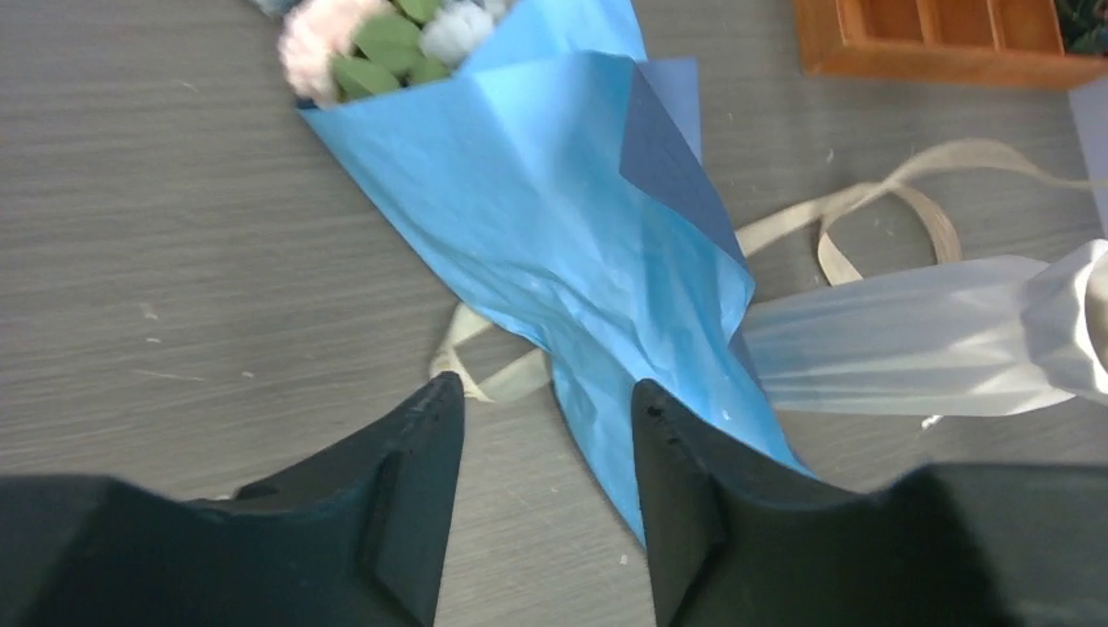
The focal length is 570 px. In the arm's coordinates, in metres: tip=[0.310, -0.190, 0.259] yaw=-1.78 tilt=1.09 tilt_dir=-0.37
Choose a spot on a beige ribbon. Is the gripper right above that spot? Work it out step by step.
Beige ribbon: pixel (520, 378)
Spot straight below the gripper: (443, 410)
Offset right in the picture: about 0.051 m
Offset up in the picture: about 0.022 m
Picture right, in the arm's axes = (cos(yaw), sin(yaw)) = (cos(-1.78), sin(-1.78)) = (-0.208, -0.978)
Picture up, in the arm's axes = (-sin(yaw), cos(yaw)) = (0.978, -0.208)
Move = offset right * picture right + offset up * picture up = 0.051 * (-0.208, -0.978) + 0.022 * (0.978, -0.208) = (0.011, -0.054) m
New position = tip + move = (0.310, -0.190) + (0.011, -0.054) = (0.321, -0.244) m
Distance to move = sqrt(0.011^2 + (-0.054)^2) = 0.055 m
Lined up (within 0.02 m)? 0.055 >= 0.02, so no
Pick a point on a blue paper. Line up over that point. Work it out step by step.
Blue paper: pixel (524, 163)
Spot straight below the gripper: (443, 410)
Offset right in the picture: about 0.018 m
Offset up in the picture: about 0.112 m
Picture right, in the arm's axes = (cos(yaw), sin(yaw)) = (cos(-1.78), sin(-1.78)) = (-0.208, -0.978)
Picture up, in the arm's axes = (-sin(yaw), cos(yaw)) = (0.978, -0.208)
Move = offset right * picture right + offset up * picture up = 0.018 * (-0.208, -0.978) + 0.112 * (0.978, -0.208) = (0.106, -0.041) m
New position = tip + move = (0.310, -0.190) + (0.106, -0.041) = (0.416, -0.231) m
Distance to move = sqrt(0.106^2 + (-0.041)^2) = 0.114 m
Lined up before moving (within 0.02 m)? 0.114 >= 0.02, so no
